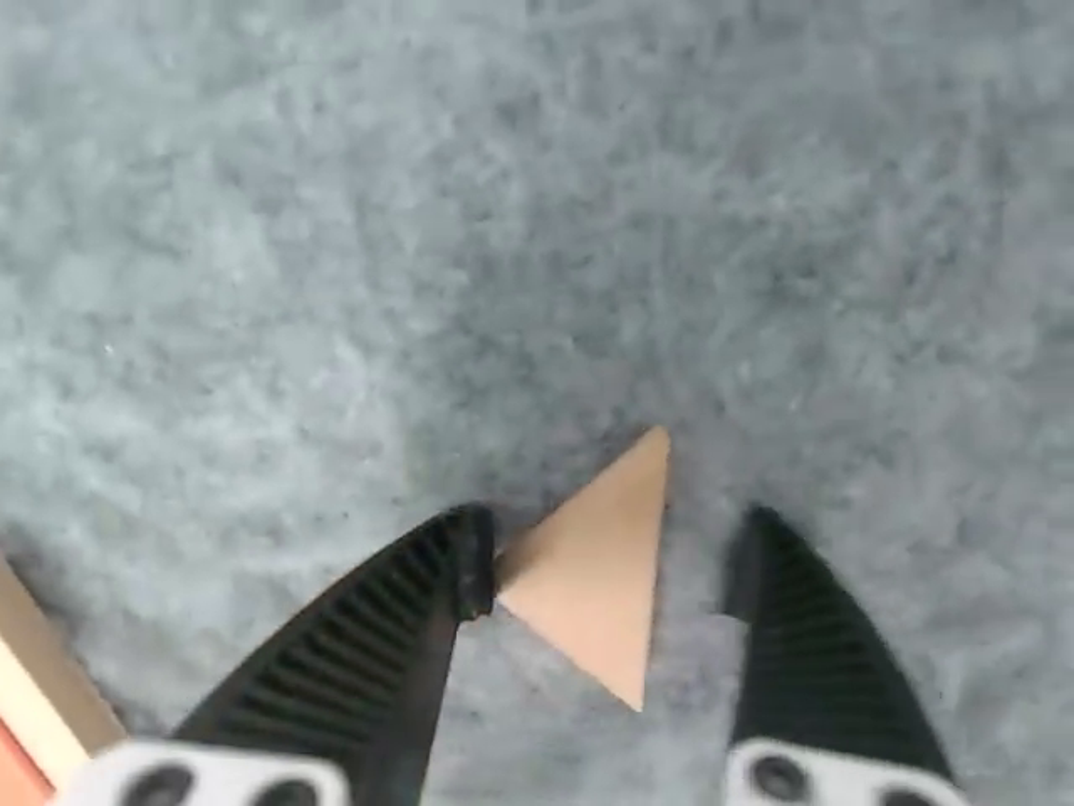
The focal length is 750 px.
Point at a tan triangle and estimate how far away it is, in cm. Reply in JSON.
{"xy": [601, 580], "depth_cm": 11.3}
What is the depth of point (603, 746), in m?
0.129
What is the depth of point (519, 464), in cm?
11.0
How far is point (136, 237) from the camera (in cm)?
10.0
